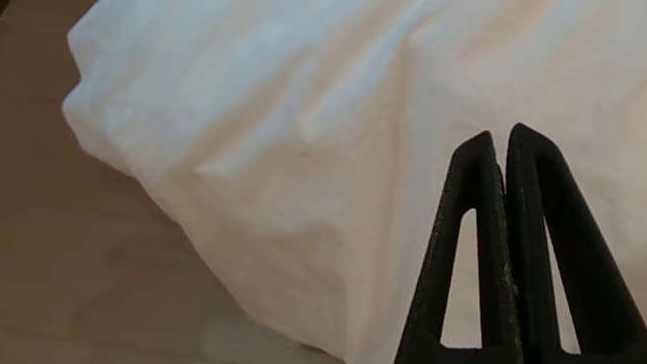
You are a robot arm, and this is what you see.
Question: Could you estimate how far point (x=385, y=45) is from the camera? A rough figure will do.
Answer: The distance from the camera to point (x=385, y=45) is 470 mm.

Question: Measure the straight-line distance from point (x=289, y=280) to the duvet at (x=603, y=42). A rough figure will do.
Answer: The 3D distance between point (x=289, y=280) and the duvet at (x=603, y=42) comes to 371 mm.

Question: which one is more distant point (x=188, y=2) or the duvet at (x=603, y=42)
Answer: Between point (x=188, y=2) and the duvet at (x=603, y=42), the more distant from the lens is point (x=188, y=2).

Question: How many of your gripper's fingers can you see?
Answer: Two fingers are visible.

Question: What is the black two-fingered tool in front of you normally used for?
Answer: It is used for gripping and picking things up.

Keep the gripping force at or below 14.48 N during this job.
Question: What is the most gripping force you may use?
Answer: 14.48 N

Question: Distance of the spot at (x=5, y=331) relative to point (x=370, y=254)? A rough figure will do.
Answer: In the real scene, point (x=370, y=254) and the spot at (x=5, y=331) are separated by 738 mm, point to point.

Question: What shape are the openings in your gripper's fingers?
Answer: They are long and roughly triangular, narrowing towards the fingertips.

